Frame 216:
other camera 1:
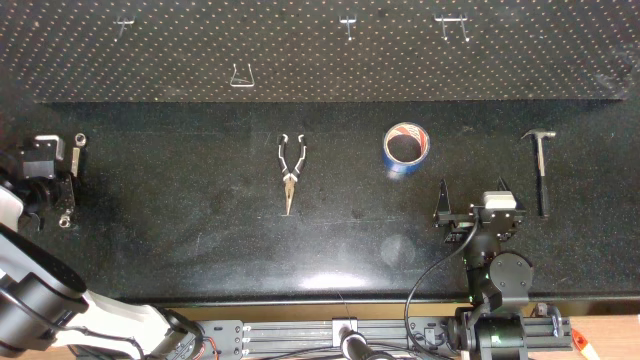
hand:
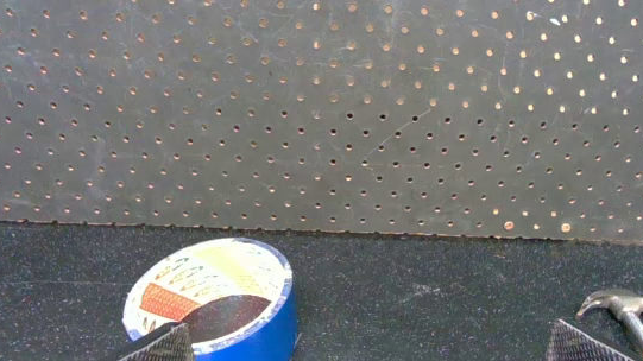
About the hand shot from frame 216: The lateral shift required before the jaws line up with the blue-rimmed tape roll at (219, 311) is 0.108 m left.
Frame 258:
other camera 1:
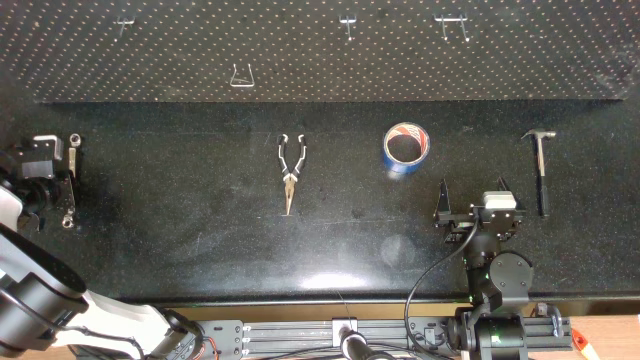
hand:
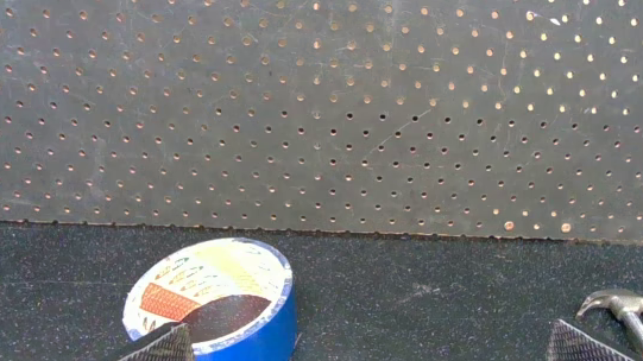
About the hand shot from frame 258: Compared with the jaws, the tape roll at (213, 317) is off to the left.
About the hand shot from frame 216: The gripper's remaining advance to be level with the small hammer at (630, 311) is 0.130 m.
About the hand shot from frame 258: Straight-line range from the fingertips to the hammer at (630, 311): 0.247 m.
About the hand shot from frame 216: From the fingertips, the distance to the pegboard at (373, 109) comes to 0.228 m.
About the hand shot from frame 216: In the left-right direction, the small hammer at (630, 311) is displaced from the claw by 0.176 m right.
